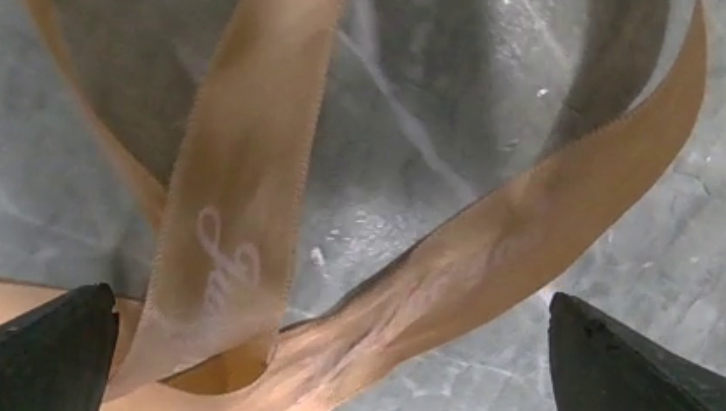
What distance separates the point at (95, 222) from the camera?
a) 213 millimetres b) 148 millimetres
b) 148 millimetres
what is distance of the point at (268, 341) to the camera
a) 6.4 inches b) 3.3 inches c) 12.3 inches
a) 6.4 inches
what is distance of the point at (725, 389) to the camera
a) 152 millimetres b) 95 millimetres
b) 95 millimetres
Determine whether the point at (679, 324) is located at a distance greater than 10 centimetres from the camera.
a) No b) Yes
b) Yes
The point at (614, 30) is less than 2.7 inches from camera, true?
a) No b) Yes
a) No
